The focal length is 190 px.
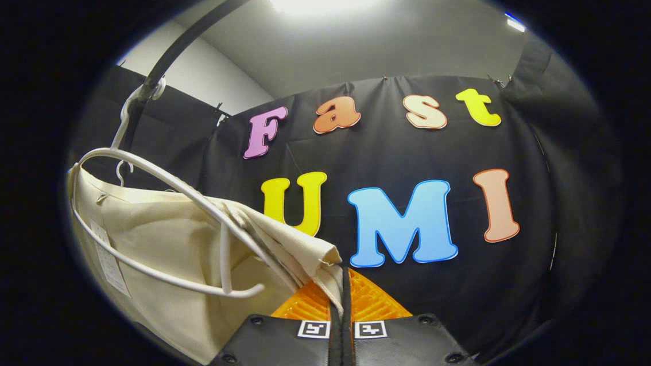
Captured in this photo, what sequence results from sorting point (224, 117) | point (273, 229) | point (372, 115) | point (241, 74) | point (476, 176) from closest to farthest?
point (273, 229), point (476, 176), point (372, 115), point (224, 117), point (241, 74)

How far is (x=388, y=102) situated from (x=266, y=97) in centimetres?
218.8

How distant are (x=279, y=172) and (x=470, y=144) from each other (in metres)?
0.791

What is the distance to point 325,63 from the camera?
1.758m

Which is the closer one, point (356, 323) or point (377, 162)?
point (356, 323)

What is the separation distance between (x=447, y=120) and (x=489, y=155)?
9.04 inches

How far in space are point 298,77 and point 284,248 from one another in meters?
2.483

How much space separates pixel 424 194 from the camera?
0.524 m

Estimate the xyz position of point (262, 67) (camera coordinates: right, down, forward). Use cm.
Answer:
(-83.3, -165.3, 178.5)

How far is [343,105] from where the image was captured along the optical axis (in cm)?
80.3

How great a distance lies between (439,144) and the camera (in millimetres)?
555

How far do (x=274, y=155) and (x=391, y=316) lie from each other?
86.8 centimetres

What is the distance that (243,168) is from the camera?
91.2 cm

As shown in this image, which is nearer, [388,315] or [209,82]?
[388,315]

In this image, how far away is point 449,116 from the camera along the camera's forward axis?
571mm

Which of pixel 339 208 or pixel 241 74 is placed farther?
pixel 241 74

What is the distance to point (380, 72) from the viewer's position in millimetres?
1809

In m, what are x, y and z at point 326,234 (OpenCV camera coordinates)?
(0.001, 0.202, 0.617)

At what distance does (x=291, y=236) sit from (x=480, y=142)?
0.731m

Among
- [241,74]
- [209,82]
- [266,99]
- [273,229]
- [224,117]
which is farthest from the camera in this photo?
[266,99]

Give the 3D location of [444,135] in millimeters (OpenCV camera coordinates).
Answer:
(432, -206, 558)

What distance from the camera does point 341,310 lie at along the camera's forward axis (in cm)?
8.2

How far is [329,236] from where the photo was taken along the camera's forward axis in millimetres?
609
